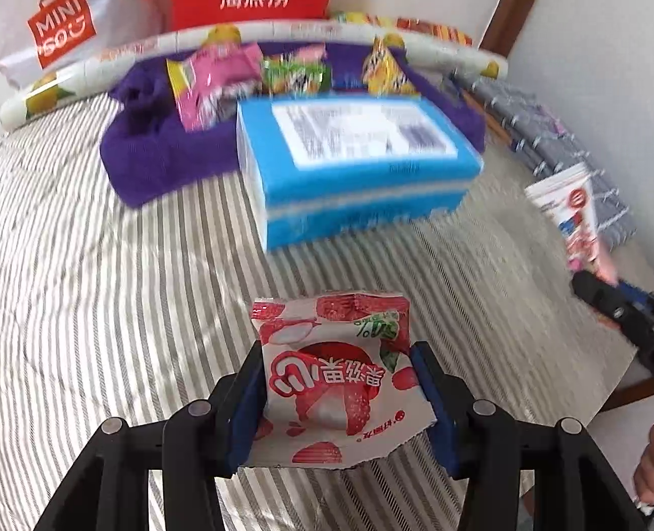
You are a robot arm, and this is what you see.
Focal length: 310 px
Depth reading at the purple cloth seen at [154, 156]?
about 18.4 cm

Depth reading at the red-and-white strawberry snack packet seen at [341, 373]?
about 9.9 cm

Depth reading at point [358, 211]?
about 19.1 cm

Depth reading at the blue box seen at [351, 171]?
about 16.1 cm

